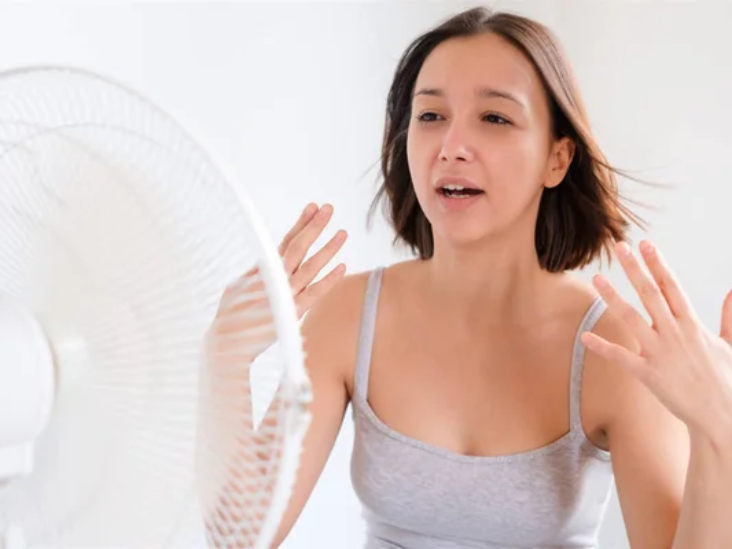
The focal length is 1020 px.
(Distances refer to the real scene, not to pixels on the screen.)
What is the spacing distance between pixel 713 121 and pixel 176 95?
103 cm

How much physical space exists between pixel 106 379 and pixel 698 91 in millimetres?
1645

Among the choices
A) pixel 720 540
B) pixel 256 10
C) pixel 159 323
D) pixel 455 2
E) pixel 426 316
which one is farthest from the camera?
pixel 455 2

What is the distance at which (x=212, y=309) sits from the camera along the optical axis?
55 cm

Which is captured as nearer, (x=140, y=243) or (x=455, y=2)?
(x=140, y=243)

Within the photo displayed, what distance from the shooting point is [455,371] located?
3.94 feet

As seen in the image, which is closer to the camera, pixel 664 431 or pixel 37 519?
pixel 37 519

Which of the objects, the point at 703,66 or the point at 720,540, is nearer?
the point at 720,540

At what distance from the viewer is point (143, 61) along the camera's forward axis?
1521 millimetres

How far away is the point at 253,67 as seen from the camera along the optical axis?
1.73 m

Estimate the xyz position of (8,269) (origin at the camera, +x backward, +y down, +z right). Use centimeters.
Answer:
(-63, 0, -22)

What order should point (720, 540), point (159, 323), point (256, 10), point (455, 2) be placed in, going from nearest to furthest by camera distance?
1. point (159, 323)
2. point (720, 540)
3. point (256, 10)
4. point (455, 2)

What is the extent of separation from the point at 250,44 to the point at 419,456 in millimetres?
866

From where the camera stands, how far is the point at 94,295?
58cm

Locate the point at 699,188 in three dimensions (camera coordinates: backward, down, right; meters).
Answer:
(-1.98, -0.17, 0.65)

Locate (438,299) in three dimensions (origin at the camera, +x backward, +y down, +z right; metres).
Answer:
(-1.24, 0.03, 0.09)

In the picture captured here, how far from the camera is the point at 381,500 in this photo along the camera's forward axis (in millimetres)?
1172

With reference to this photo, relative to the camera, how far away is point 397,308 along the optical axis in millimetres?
1257

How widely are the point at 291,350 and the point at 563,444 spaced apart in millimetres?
684

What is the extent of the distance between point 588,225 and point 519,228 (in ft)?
0.30

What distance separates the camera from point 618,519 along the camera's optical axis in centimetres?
209

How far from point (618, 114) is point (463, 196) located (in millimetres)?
1066

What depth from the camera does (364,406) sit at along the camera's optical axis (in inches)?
47.2
